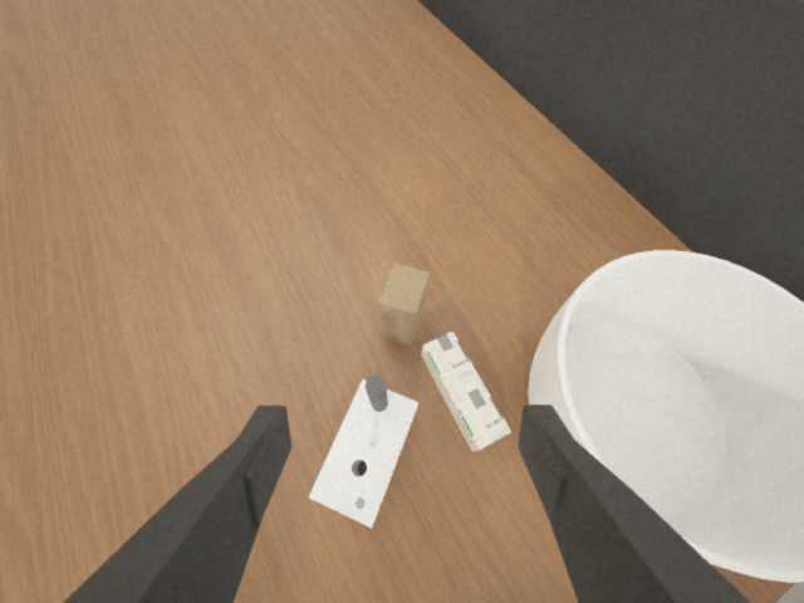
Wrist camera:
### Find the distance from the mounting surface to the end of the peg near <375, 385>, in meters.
0.068 m.

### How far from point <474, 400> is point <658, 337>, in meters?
0.220 m.

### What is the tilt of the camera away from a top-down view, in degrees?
26 deg.

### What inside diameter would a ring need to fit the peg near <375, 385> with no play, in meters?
0.015 m.

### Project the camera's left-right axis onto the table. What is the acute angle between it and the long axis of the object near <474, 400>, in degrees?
64 deg.

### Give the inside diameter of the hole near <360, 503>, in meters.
0.008 m.

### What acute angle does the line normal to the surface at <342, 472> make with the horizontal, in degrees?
90 deg.

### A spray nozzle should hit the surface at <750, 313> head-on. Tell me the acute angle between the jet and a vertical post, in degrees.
86 deg.

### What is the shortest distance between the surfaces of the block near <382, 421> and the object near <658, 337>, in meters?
0.099 m.

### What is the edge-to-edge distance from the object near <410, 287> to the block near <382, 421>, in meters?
0.057 m.

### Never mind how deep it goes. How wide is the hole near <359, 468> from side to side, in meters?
0.013 m.

